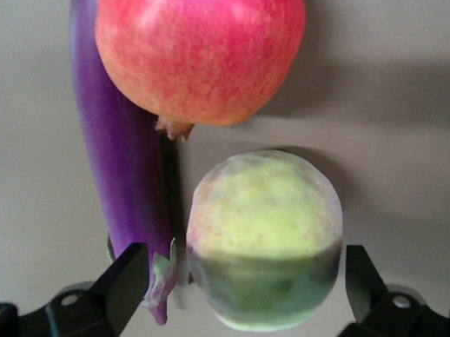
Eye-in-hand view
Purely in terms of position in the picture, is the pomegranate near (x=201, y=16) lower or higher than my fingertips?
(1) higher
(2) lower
1
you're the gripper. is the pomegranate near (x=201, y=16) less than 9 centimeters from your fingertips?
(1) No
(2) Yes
1
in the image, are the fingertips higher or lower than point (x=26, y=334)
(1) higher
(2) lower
1
